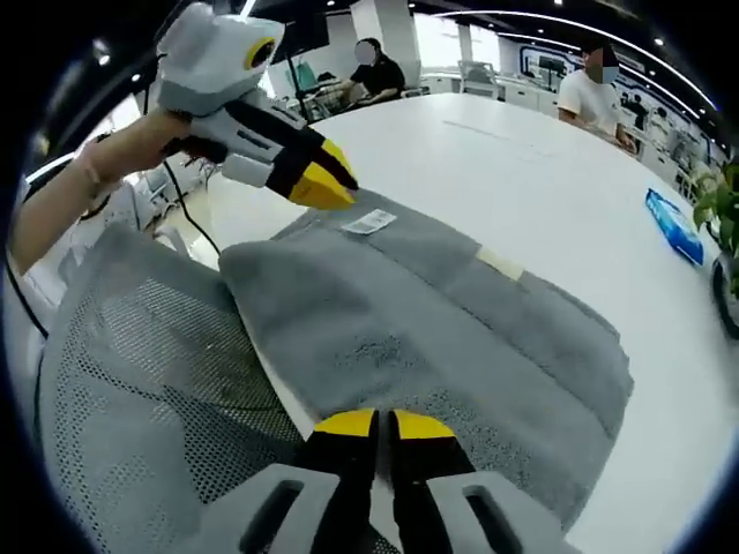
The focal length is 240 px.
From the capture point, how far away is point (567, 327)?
0.449ft

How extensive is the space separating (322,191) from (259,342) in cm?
12.4

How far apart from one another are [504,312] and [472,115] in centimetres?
68.9

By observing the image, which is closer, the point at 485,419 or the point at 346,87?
the point at 485,419

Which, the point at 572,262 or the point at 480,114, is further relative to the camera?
the point at 480,114

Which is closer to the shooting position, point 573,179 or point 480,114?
point 573,179

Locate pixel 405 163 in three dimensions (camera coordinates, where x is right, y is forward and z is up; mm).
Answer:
(42, 340, 206)

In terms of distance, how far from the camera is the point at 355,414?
0.092 meters

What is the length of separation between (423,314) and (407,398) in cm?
5.8

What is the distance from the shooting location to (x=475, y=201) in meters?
0.257

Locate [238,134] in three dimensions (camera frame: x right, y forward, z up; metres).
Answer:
(-0.091, 0.113, 0.104)

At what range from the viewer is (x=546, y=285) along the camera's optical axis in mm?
161

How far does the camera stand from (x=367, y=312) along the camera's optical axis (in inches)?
6.63

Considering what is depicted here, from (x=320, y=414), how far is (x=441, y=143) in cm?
46.6

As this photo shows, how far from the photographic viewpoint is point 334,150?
6.66 inches

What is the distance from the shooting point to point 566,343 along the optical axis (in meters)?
0.130

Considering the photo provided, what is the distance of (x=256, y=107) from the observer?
0.124 m

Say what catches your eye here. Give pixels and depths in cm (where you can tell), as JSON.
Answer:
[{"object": "small beige tag", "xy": [499, 263], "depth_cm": 17.9}, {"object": "grey towel", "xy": [416, 335], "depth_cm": 15.3}, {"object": "white table", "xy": [543, 185], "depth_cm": 27.1}, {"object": "blue pack", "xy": [673, 225]}, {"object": "white label", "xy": [370, 222], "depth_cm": 23.1}, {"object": "grey mesh chair", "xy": [127, 381]}]
